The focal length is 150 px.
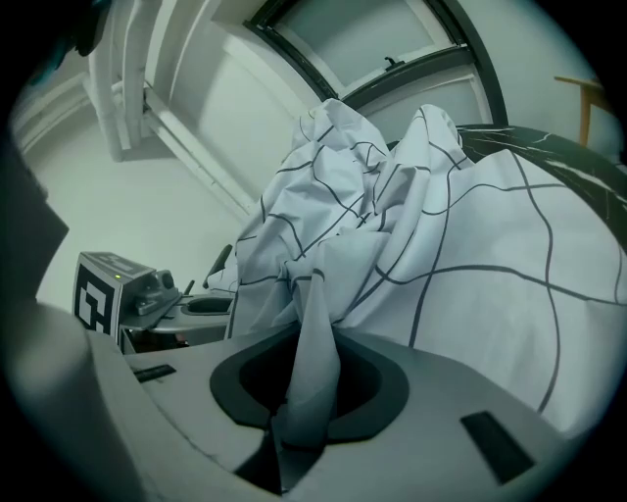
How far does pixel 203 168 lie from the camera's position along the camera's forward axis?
765mm

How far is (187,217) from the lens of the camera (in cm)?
95.2

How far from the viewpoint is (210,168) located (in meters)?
0.75

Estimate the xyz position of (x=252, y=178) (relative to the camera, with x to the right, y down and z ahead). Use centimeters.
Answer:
(-46.0, -52.0, 98.6)

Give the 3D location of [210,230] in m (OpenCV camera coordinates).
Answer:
(-0.865, -0.152, 1.073)

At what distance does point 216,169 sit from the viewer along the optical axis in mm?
765

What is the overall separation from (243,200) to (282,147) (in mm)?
422

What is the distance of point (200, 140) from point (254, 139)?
535mm

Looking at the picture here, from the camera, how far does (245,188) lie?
3.558 feet

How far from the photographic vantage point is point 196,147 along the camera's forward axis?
0.66 meters

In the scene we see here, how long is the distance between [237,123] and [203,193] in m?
0.69

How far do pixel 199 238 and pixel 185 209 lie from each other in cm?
26.9

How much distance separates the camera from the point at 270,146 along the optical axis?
0.74 metres

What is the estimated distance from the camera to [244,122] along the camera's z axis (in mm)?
644

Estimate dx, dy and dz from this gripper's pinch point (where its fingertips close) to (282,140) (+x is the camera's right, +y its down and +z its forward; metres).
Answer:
(-0.167, -0.646, 0.586)

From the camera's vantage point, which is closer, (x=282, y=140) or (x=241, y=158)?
(x=282, y=140)

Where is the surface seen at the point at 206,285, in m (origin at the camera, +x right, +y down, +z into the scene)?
(-0.430, 0.146, 0.502)

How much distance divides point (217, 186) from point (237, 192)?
0.16 meters

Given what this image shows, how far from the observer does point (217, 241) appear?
3.642 ft

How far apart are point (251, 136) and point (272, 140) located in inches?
6.10

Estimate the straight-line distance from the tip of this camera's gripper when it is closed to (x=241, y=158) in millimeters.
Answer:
1126
